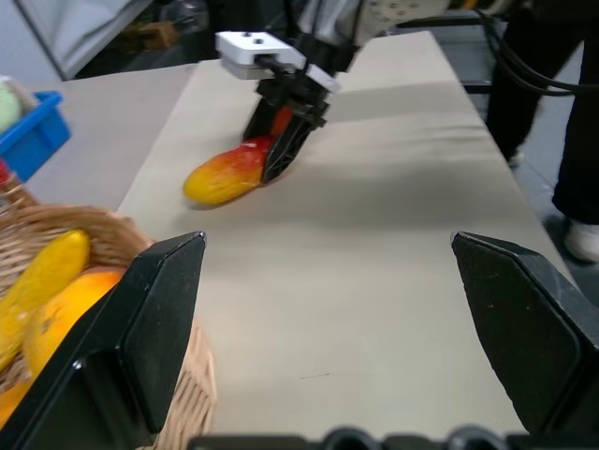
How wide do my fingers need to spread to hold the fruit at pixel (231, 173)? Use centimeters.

4.1 cm

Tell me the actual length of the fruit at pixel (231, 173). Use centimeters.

8.3 cm

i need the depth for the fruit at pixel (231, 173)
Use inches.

13.6 in

